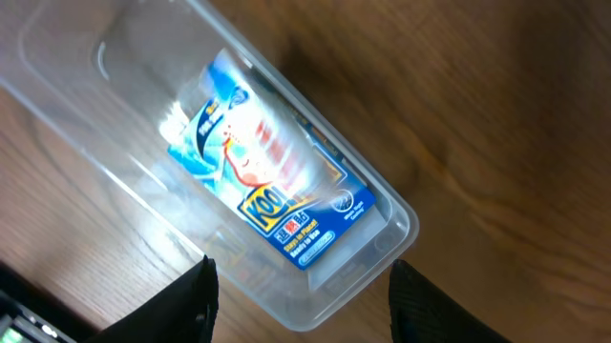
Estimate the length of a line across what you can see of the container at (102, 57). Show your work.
Real span ≈ 19.4 cm
Edge pixels: (138, 202), (262, 58)
Apparent span = √((262 − 138)² + (202 − 58)²) = 190 px
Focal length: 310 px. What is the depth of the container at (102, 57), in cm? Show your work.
Depth = focal length × real span / apparent span = 310 × 19.4 / 190 = 31.7 cm
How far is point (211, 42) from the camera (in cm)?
28.6
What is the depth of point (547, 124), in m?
0.30
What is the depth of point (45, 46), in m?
0.29
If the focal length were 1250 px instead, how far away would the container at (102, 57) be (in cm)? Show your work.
Depth = focal length × real span / apparent span = 1250 × 19.4 / 190 = 127.6 cm
